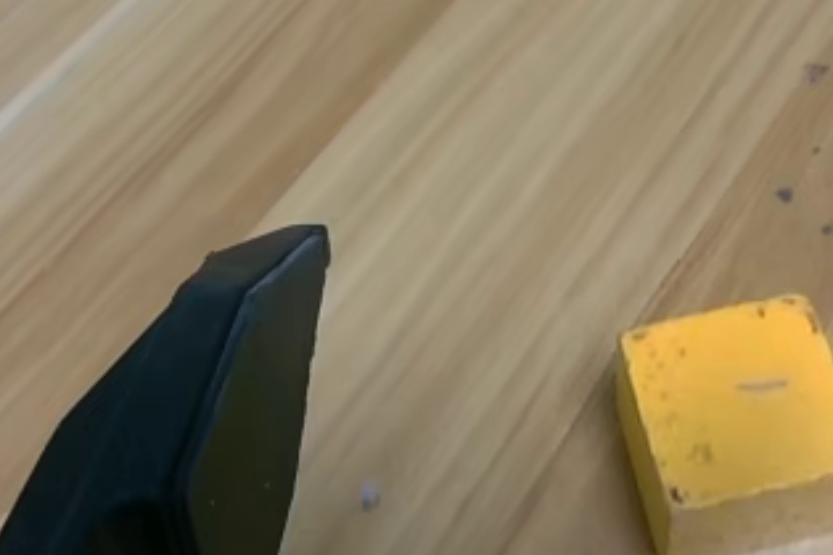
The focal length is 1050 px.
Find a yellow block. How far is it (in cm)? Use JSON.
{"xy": [744, 429], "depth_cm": 18.9}
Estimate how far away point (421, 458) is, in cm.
22.7
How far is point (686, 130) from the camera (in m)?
0.273
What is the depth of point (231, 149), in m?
0.275
